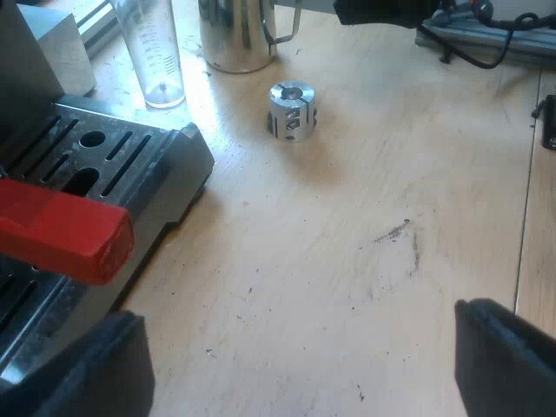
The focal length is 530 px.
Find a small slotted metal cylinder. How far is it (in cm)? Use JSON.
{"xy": [292, 117], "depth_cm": 46.0}
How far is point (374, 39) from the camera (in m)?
0.589
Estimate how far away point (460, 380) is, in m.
0.118
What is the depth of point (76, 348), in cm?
9.7
